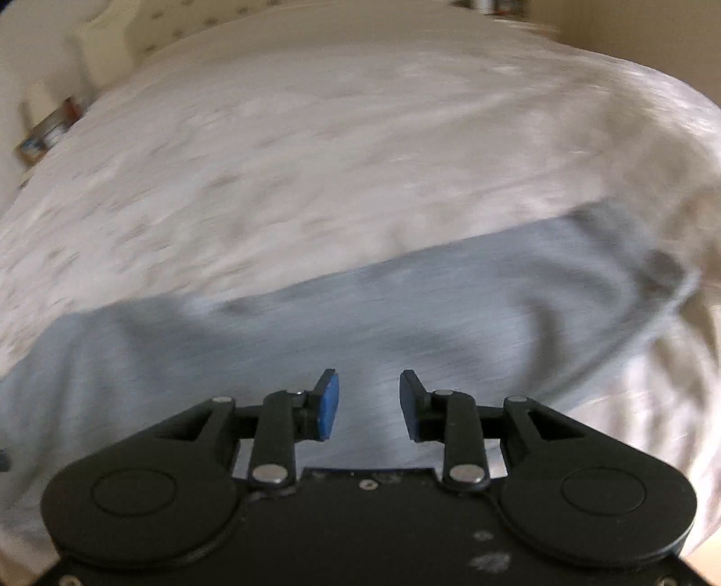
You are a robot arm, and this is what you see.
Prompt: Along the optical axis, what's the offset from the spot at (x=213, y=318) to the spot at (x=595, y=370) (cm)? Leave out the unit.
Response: -6.3

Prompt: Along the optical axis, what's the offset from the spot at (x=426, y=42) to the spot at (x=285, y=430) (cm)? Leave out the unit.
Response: -54.2

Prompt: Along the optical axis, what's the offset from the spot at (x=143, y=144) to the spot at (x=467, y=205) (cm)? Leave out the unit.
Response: -20.4

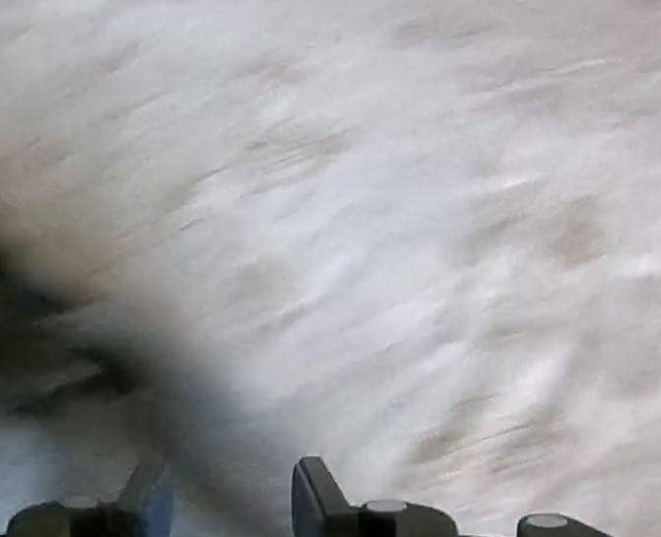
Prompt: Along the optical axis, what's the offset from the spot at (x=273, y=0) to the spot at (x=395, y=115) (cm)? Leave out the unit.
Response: -12.0

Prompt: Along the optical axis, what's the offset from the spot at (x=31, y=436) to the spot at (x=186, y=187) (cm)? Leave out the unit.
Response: 8.5

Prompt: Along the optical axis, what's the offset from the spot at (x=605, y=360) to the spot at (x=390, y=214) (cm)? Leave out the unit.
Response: 7.3

